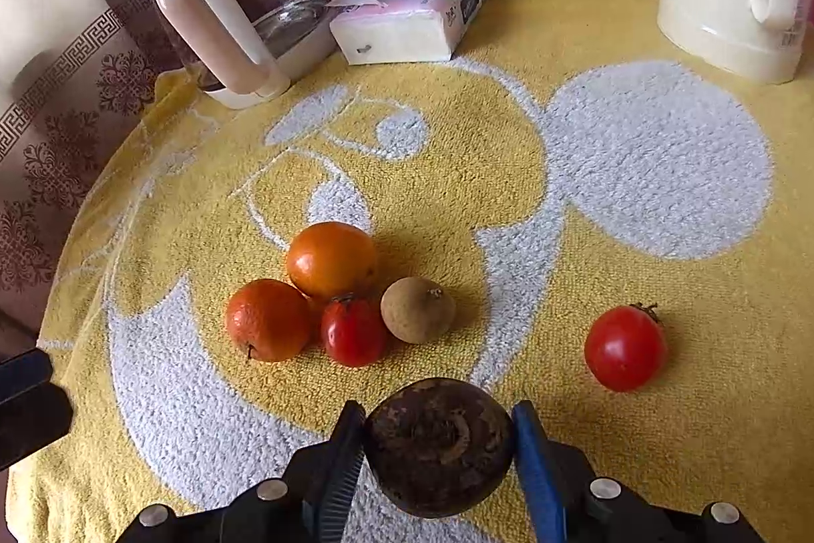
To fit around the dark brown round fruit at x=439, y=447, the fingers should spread 4.2 cm.
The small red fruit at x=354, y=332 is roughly 2.7 cm across.
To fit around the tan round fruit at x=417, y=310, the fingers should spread 3.0 cm.
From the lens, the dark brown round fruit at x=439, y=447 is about 10.6 cm away.
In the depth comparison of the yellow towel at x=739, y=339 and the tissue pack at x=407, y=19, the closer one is the yellow towel.
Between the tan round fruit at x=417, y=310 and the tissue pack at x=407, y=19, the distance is 21.8 cm.
